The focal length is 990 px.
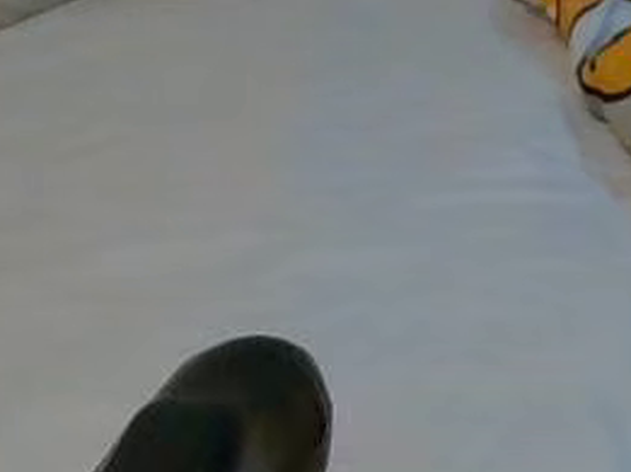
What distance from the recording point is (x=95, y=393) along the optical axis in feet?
1.539

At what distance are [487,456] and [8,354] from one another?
0.885 feet

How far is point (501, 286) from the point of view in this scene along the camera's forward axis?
458 mm

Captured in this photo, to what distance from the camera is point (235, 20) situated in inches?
37.01

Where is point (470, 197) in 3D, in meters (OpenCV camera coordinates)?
(0.086, -0.021, 0.540)

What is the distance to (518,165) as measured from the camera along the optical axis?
22.04 inches

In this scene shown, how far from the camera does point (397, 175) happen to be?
587mm

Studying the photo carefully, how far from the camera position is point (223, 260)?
55.0 centimetres

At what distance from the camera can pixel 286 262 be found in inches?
20.84

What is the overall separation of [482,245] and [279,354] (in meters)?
0.402

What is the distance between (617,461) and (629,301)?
0.100 metres

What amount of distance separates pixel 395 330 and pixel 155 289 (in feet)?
0.499

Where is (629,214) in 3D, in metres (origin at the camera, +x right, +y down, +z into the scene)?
(0.159, -0.011, 0.483)

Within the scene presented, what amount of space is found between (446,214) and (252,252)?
0.354 feet

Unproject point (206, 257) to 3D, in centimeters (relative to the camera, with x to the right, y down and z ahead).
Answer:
(-5.8, 1.3, 55.7)

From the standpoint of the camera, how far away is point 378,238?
1.732 ft

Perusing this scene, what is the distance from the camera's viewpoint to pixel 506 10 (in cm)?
79.3
